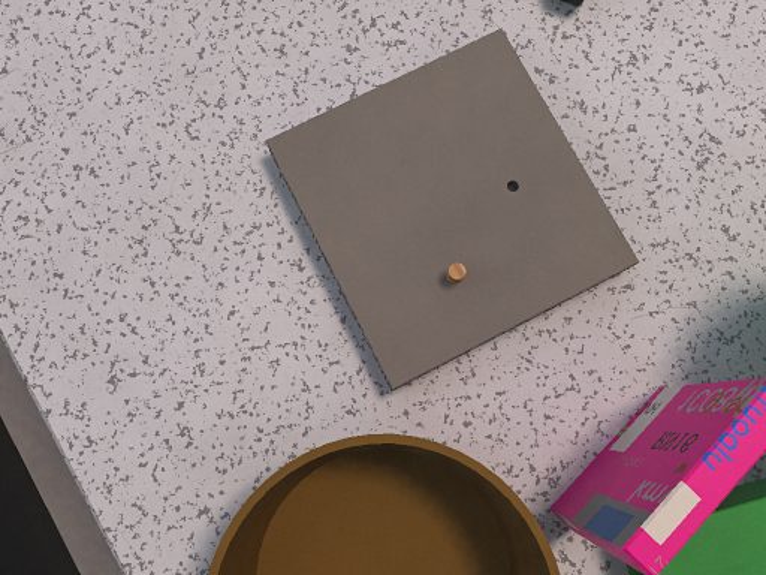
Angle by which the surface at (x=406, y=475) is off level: 0°
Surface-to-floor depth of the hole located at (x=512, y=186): 0.5 cm
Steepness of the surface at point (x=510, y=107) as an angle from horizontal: 0°
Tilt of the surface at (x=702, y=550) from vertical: 90°
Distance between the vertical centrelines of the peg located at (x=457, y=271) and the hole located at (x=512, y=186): 4.0 cm
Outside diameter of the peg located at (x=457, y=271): 0.6 cm
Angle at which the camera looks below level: 80°
